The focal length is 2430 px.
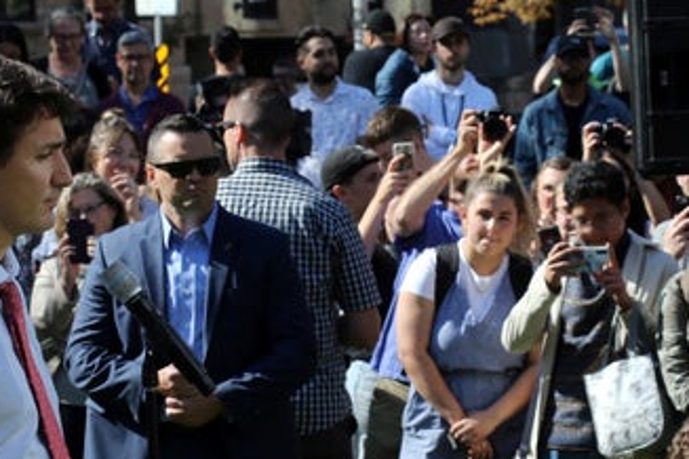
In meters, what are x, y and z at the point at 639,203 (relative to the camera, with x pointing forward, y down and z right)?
(11.87, -0.13, 1.44)

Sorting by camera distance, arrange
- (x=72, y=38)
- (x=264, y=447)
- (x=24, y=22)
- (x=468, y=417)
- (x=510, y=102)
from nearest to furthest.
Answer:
1. (x=264, y=447)
2. (x=468, y=417)
3. (x=72, y=38)
4. (x=510, y=102)
5. (x=24, y=22)

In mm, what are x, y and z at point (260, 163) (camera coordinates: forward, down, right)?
(8969, -244, -310)

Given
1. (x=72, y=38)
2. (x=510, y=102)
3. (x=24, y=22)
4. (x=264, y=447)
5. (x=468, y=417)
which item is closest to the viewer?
(x=264, y=447)

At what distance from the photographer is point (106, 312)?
815 cm

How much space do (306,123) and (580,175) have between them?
4.21m

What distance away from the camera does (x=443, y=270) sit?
9.61m

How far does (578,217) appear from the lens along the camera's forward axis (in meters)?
9.45

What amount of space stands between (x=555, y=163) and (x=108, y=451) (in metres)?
3.12

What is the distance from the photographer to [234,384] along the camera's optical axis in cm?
778

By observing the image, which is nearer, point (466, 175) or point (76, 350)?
point (76, 350)

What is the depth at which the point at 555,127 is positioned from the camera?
14.2 metres

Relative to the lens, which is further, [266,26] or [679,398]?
[266,26]

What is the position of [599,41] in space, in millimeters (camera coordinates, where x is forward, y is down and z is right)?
(17969, -1390, 1880)

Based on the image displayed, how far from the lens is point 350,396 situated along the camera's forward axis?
395 inches

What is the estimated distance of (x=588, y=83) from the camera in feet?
47.6

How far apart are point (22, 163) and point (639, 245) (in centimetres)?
481

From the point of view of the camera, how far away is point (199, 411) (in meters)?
7.79

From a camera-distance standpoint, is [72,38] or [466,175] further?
[72,38]

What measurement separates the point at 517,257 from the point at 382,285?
1.50 metres

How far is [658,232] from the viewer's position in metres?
10.5

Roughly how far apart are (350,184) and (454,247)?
4.86 ft

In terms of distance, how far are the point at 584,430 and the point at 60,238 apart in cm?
243
